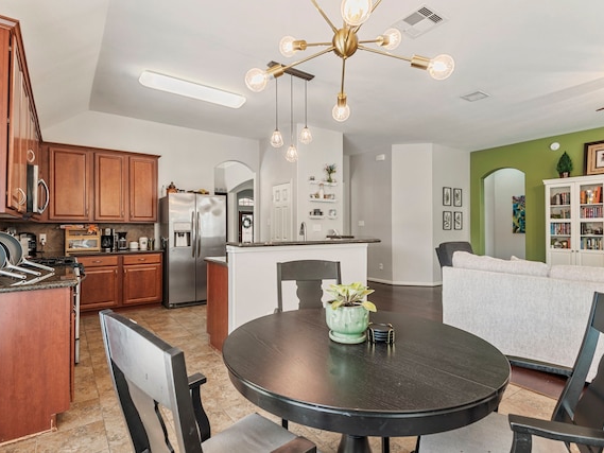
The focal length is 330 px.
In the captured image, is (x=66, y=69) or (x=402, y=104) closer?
(x=66, y=69)

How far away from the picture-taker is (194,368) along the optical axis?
2896 millimetres

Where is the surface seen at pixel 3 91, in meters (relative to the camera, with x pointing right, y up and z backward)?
(-1.69, 0.76, -1.83)

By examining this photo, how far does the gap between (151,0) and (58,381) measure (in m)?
2.76

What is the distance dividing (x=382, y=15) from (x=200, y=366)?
337cm

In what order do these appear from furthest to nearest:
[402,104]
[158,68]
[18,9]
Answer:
[402,104]
[158,68]
[18,9]

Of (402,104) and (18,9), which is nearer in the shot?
(18,9)

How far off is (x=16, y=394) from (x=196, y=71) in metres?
3.31

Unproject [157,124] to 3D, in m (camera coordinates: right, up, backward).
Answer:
(-2.42, 1.70, -5.50)

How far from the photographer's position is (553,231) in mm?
6396

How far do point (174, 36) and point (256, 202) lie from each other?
3.98 m

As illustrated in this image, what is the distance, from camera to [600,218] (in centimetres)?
579

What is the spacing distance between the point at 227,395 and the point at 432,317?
10.0 feet

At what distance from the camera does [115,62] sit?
3459mm

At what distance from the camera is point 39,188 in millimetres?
3448

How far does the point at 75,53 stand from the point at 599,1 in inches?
170

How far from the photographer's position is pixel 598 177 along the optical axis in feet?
19.0

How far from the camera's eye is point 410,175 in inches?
280

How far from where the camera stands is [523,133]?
645cm

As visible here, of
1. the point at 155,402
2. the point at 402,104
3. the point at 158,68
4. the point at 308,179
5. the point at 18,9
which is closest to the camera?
the point at 155,402

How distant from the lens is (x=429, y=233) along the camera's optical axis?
277 inches

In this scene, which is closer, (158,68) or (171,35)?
(171,35)

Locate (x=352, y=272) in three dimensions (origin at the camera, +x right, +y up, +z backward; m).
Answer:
(0.62, -0.56, -4.11)
